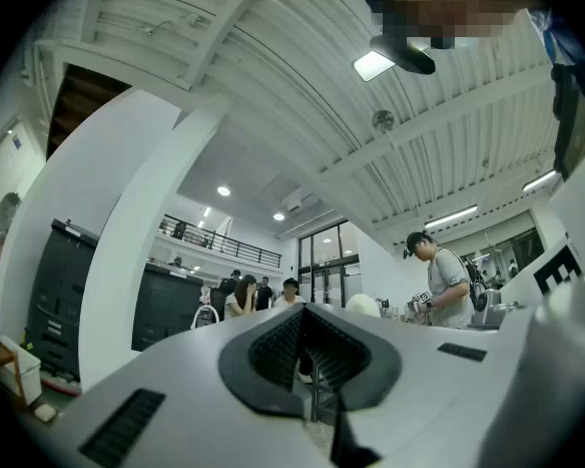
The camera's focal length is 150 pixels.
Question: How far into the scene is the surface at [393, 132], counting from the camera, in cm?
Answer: Close to 116.7 centimetres.

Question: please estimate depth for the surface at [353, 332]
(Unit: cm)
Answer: It's 6.4 centimetres away.

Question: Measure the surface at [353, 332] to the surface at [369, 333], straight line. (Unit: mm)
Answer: Roughly 8 millimetres.

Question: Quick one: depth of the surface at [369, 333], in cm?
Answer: I'd estimate 6.1 centimetres.

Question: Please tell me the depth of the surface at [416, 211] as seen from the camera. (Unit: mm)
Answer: 2208 millimetres.

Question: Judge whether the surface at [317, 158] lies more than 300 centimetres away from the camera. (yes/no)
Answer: No.

